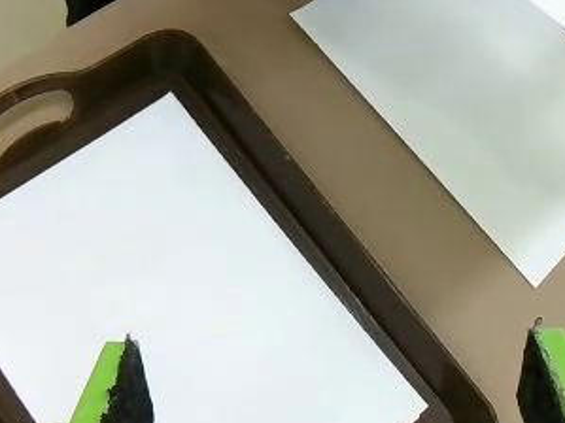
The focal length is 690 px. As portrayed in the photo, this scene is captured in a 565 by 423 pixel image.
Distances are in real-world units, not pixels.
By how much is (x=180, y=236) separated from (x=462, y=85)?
26.3 cm

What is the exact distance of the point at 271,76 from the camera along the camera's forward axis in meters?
0.53

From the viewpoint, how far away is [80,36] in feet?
1.68

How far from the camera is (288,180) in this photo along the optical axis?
1.591 feet

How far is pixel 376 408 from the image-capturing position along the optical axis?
0.46 meters

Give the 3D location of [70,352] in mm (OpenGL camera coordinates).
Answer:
(-142, -96, -439)

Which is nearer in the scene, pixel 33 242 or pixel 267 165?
pixel 33 242

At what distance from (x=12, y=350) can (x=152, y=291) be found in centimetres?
10.6

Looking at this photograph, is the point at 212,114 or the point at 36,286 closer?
the point at 36,286

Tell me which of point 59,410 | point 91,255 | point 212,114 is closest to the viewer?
point 59,410

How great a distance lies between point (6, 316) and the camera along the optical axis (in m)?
0.44

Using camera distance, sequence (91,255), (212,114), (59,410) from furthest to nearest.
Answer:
(212,114) > (91,255) > (59,410)

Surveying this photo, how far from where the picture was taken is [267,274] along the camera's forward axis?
475mm

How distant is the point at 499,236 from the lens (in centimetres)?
51.4

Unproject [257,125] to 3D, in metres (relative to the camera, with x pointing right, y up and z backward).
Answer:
(-0.018, 0.061, -0.484)

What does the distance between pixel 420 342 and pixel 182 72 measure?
26.4 cm

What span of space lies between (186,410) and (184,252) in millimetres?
109

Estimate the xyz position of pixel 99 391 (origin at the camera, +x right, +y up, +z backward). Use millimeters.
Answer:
(-34, -34, -122)

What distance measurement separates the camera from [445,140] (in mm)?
531

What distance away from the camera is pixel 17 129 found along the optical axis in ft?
1.57

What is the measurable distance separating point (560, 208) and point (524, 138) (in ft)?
0.22

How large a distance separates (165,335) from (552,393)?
362 mm

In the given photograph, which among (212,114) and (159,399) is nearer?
(159,399)
